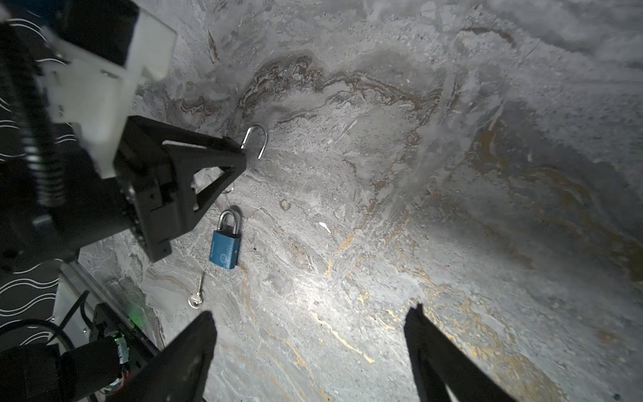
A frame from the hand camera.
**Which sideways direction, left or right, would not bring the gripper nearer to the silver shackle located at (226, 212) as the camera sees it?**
right

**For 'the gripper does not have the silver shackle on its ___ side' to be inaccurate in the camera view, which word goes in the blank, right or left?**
left

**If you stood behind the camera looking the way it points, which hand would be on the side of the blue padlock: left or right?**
left

